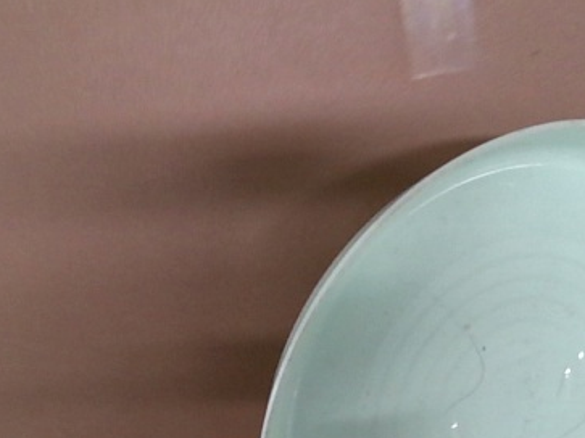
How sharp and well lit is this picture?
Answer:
It is somewhat soft and grainy, with uneven light and blurry shadows.
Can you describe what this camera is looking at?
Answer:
A pale mint-green round dish, a plate or shallow bowl, sits at the lower right and is cut off by the edge of the frame. It rests on a plain brownish-pink surface with soft dark shadows to its left. A faint pale patch, perhaps a reflection, shows near the top.
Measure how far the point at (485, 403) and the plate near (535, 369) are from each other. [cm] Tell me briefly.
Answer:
1.9 cm
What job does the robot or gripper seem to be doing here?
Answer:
Unclear; possibly approaching a dish.
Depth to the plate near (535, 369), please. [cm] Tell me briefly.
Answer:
It's roughly 18.6 cm from the lens.
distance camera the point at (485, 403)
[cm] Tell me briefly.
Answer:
It's 18.4 cm away.
